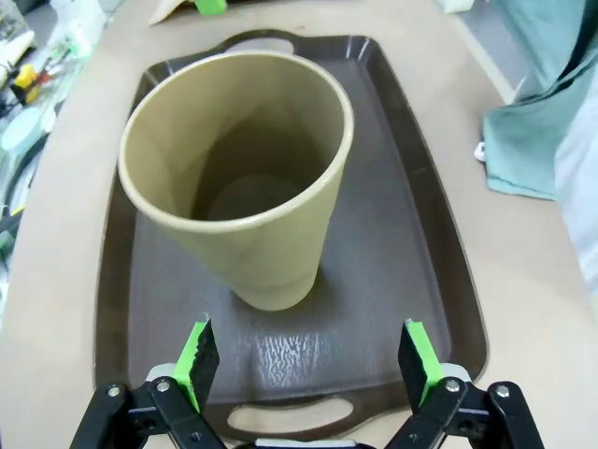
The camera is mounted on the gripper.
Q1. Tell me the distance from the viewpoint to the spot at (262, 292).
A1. 18.1 centimetres

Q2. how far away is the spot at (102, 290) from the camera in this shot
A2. 23.4 centimetres

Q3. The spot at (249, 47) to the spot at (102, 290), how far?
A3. 31.8 centimetres

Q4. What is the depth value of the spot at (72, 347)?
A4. 23.8 centimetres

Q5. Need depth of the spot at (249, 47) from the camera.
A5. 36.9 centimetres

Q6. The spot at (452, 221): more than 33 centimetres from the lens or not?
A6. no

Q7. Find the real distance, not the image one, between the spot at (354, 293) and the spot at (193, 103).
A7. 17.5 centimetres

